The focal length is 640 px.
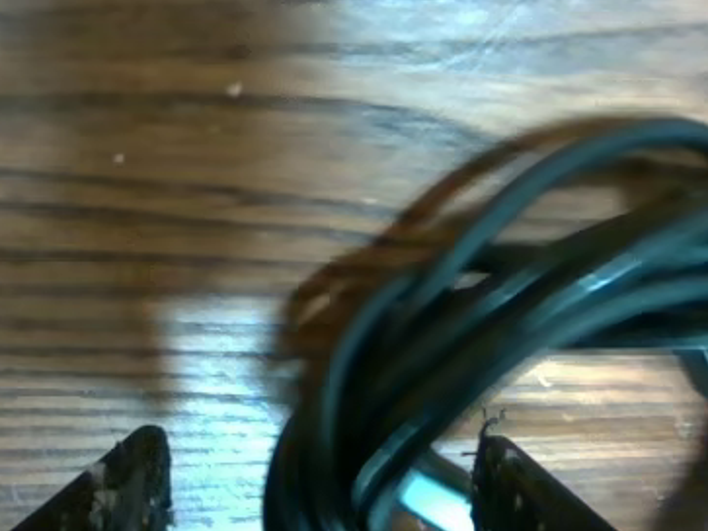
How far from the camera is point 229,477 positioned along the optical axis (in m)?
0.114

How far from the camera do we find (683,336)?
0.095m

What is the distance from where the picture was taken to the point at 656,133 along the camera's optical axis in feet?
0.323

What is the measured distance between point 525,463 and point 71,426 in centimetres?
7.3

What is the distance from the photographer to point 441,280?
9.8cm

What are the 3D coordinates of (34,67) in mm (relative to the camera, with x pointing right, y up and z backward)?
(-44, 27, -84)

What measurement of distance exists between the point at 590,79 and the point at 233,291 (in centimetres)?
6.5

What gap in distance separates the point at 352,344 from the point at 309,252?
1.6 cm

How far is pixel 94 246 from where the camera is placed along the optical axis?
0.095m

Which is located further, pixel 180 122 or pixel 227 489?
pixel 227 489

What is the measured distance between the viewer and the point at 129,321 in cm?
10.0

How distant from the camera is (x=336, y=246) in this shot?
0.101m

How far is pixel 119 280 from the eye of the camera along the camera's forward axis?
97mm

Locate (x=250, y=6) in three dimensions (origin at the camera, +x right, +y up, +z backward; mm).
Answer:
(-14, 36, -86)

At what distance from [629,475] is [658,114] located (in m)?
0.071

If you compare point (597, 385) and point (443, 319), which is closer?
point (443, 319)

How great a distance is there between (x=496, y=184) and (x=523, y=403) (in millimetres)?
42

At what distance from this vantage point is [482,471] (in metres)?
0.092

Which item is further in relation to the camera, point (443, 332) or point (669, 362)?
point (669, 362)

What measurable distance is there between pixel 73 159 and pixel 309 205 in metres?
0.035

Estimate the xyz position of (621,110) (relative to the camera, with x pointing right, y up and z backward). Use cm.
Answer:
(4.2, 2.4, -10.0)
